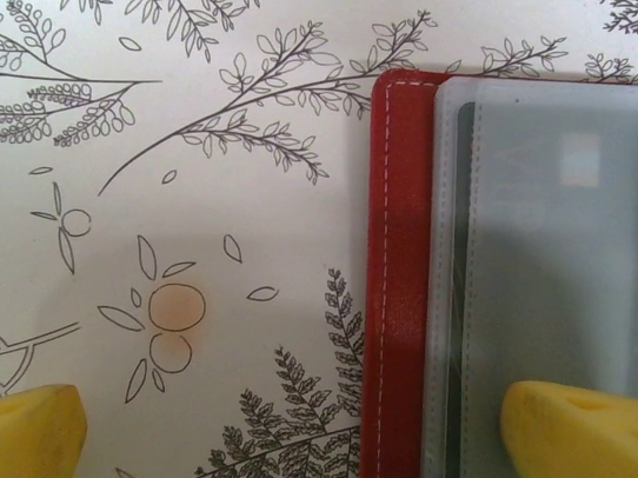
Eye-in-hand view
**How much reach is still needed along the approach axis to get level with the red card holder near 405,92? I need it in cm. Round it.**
4

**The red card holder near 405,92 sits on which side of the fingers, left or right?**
right

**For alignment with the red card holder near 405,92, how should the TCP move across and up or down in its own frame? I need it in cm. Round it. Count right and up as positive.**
(2, 6)

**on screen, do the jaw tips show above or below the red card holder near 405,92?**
below

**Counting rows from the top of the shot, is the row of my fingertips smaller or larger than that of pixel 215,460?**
smaller

